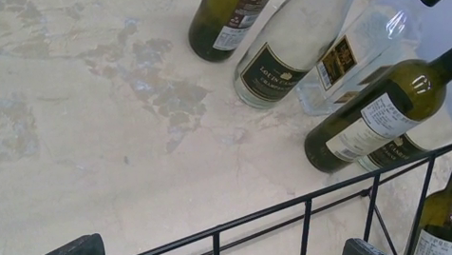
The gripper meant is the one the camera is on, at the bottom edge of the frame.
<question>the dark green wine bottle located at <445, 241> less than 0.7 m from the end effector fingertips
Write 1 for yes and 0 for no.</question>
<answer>1</answer>
